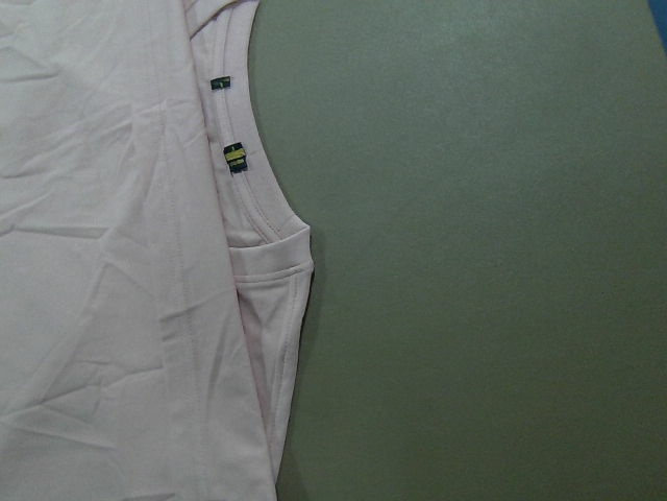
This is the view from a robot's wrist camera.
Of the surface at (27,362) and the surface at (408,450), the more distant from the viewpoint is the surface at (27,362).
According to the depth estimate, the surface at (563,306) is 9.4in from the camera.
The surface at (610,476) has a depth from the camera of 8.8in.
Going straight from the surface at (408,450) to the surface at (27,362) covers 9.2in.
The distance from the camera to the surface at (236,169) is 11.3in.
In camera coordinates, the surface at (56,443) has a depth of 11.1in.
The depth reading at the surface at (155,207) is 11.5in.
